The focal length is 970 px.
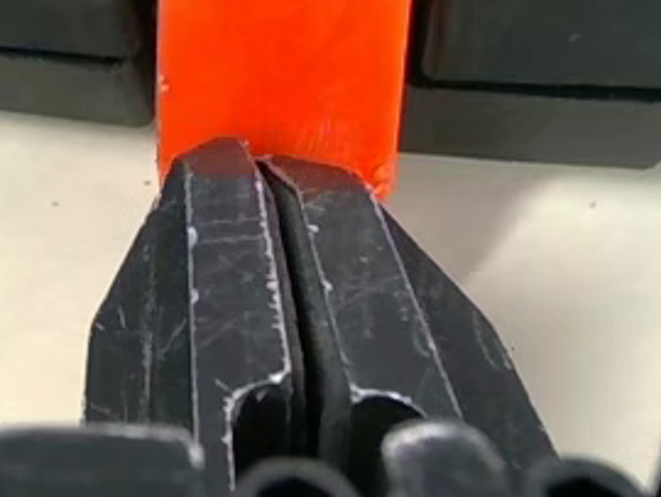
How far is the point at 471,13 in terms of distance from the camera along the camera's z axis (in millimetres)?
116

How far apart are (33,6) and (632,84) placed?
78 mm

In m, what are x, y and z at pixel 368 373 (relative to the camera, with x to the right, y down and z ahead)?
(0.002, 0.008, 0.066)

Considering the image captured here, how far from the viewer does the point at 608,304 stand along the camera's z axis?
5.65 inches

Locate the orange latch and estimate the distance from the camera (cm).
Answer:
(285, 20), 10.5 cm

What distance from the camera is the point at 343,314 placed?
0.071 m

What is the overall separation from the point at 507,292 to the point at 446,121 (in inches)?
1.02

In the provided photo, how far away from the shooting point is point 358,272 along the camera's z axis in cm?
7.5

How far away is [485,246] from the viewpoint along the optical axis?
0.482 ft

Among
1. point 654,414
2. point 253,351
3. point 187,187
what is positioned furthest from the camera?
point 654,414

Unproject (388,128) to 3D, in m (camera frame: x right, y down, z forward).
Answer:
(0.006, -0.014, 0.111)

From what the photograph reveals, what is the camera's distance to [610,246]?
147 millimetres

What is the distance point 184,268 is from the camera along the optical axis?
0.241 ft

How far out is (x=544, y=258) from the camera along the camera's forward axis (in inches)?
5.74

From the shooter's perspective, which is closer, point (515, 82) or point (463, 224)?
point (515, 82)

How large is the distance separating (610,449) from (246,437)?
84mm

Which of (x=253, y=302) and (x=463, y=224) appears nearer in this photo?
(x=253, y=302)
